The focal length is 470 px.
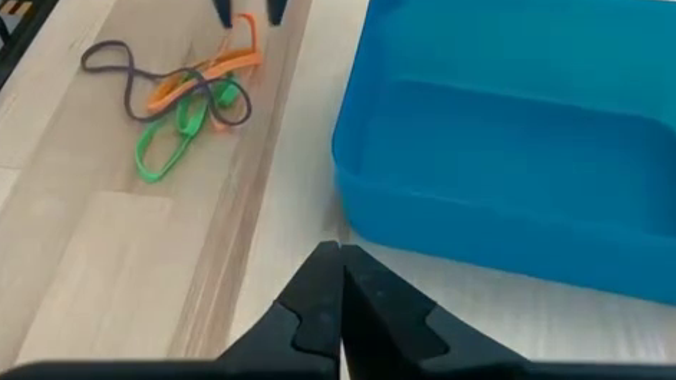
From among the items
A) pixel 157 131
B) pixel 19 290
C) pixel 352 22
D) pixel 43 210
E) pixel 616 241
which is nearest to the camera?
pixel 616 241

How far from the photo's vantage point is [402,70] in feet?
0.946

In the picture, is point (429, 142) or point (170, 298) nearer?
point (170, 298)

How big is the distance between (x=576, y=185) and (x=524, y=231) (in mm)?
89

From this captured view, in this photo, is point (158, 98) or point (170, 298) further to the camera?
point (158, 98)

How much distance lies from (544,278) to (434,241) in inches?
2.28

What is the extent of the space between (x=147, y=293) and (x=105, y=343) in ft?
0.092

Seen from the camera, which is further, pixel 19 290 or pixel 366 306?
pixel 19 290

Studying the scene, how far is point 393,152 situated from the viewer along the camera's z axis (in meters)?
0.260

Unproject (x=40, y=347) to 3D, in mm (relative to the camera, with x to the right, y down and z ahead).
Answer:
(-136, 73, 203)

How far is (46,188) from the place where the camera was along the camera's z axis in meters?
0.243

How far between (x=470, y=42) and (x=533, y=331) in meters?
0.160

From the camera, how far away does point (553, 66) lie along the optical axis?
10.96 inches

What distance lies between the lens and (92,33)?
30.2 cm

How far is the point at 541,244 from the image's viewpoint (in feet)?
0.627

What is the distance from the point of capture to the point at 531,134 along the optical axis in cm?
26.8

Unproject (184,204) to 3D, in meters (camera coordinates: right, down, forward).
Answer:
(-0.081, 0.008, 0.241)

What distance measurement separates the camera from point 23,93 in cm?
27.5

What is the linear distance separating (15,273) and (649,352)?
297 mm

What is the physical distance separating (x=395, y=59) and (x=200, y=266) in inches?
6.58

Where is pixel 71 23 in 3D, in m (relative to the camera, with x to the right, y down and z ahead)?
(-0.186, -0.116, 0.306)

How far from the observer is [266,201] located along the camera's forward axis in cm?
24.3

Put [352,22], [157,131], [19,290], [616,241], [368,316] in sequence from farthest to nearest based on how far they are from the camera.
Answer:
[352,22] → [157,131] → [19,290] → [616,241] → [368,316]
